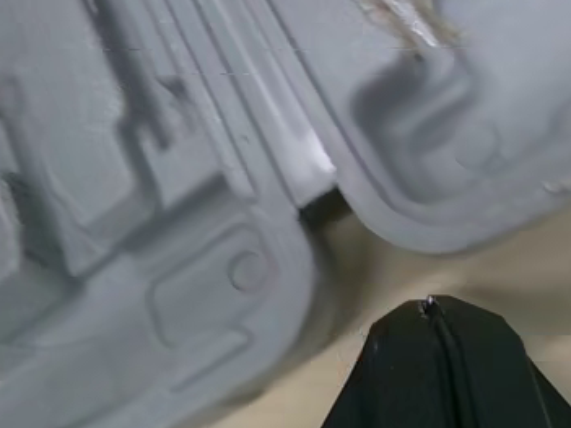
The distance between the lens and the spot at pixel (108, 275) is 13cm.
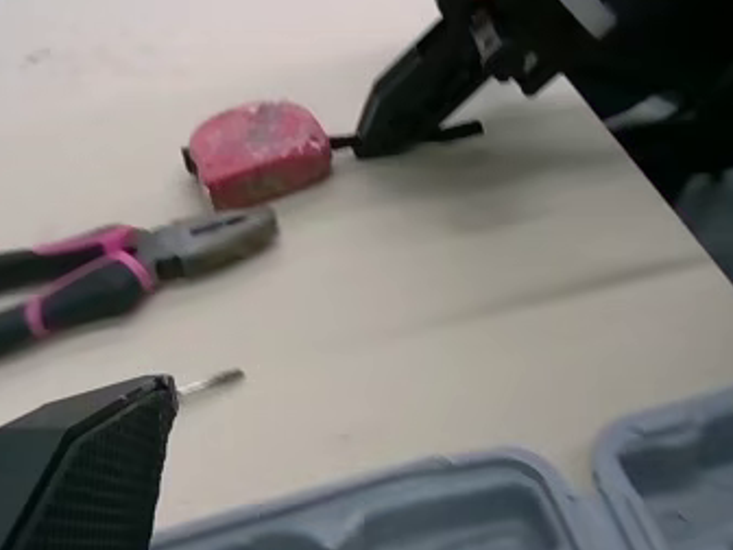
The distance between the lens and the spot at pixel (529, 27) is 35cm.
